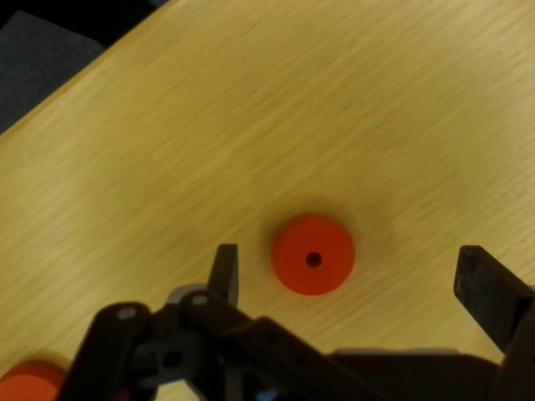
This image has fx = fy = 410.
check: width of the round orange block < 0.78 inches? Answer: no
